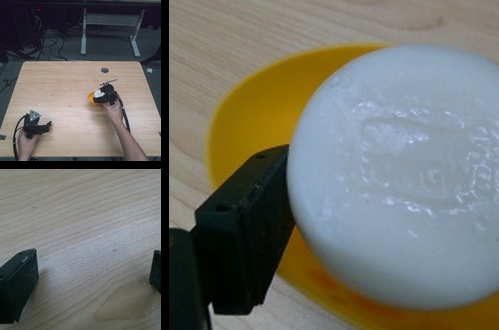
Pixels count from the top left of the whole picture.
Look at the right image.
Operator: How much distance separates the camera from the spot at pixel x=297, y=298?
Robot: 0.145 meters
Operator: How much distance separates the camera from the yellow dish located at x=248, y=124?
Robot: 0.114 meters
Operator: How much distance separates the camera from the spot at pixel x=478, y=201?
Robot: 0.068 meters
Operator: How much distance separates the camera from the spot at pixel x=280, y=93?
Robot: 0.116 meters
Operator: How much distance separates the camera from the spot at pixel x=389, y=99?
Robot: 0.076 meters
